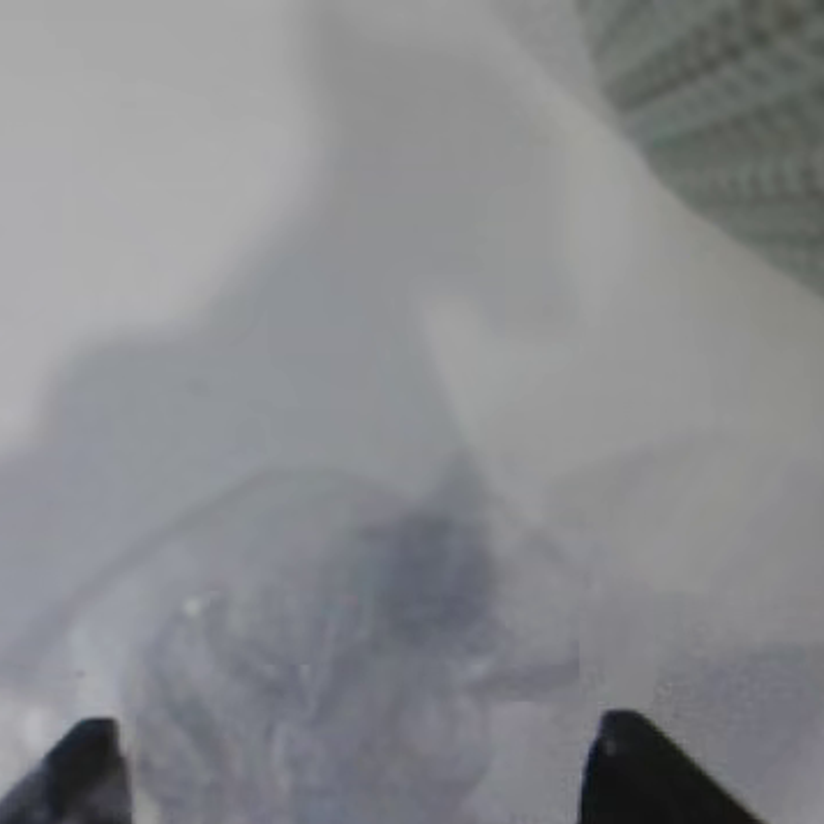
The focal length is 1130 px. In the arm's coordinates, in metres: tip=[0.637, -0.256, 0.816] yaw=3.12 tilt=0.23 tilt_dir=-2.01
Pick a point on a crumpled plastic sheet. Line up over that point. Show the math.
Crumpled plastic sheet: at (347, 811)
Spot straight below the gripper: (344, 723)
Error right in the picture: about 0.000 m
Error up in the picture: about -0.009 m
Picture right, in the arm's axes = (cos(yaw), sin(yaw)) = (cos(3.12), sin(3.12)) = (-1.000, 0.022)
Picture up, in the arm's axes = (-sin(yaw), cos(yaw)) = (-0.022, -1.000)
Move = error right * picture right + error up * picture up = 0.000 * (-1.000, 0.022) + (-0.009) * (-0.022, -1.000) = (0.000, 0.009) m
Goal = tip + move = (0.637, -0.256) + (0.000, 0.009) = (0.637, -0.247) m
Length of the move = sqrt(0.000^2 + 0.009^2) = 0.009 m
Lined up already (within 0.02 m)? 0.009 < 0.02, so yes
